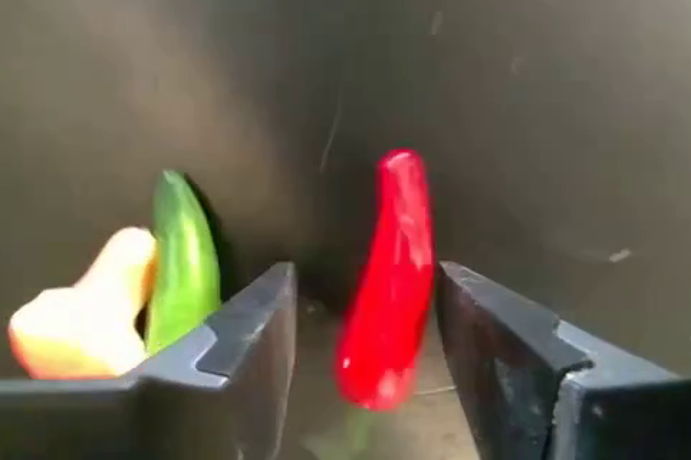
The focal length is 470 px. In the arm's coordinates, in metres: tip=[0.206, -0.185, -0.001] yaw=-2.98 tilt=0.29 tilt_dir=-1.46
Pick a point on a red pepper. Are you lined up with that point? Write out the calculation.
Red pepper: pixel (392, 273)
Where the gripper would land: (378, 282)
Gap right in the image: about 0.003 m
Gap up in the image: about 0.004 m
Image right, in the arm's axes = (cos(yaw), sin(yaw)) = (cos(-2.98), sin(-2.98)) = (-0.987, -0.161)
Image up, in the arm's axes = (-sin(yaw), cos(yaw)) = (0.161, -0.987)
Move = gap right * image right + gap up * image up = 0.003 * (-0.987, -0.161) + 0.004 * (0.161, -0.987) = (-0.002, -0.004) m
New position = tip + move = (0.206, -0.185) + (-0.002, -0.004) = (0.204, -0.189) m
Length of the move = sqrt((-0.002)^2 + (-0.004)^2) = 0.004 m
Lined up (within 0.02 m)? 0.004 < 0.02, so yes
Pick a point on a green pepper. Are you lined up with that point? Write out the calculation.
Green pepper: pixel (181, 266)
Where the gripper would land: (378, 282)
Gap right in the image: about -0.045 m
Gap up in the image: about 0.004 m
Image right, in the arm's axes = (cos(yaw), sin(yaw)) = (cos(-2.98), sin(-2.98)) = (-0.987, -0.161)
Image up, in the arm's axes = (-sin(yaw), cos(yaw)) = (0.161, -0.987)
Move = gap right * image right + gap up * image up = -0.045 * (-0.987, -0.161) + 0.004 * (0.161, -0.987) = (0.045, 0.003) m
New position = tip + move = (0.206, -0.185) + (0.045, 0.003) = (0.251, -0.182) m
Length of the move = sqrt(0.045^2 + 0.003^2) = 0.045 m
Lined up (within 0.02 m)? 0.045 >= 0.02, so no
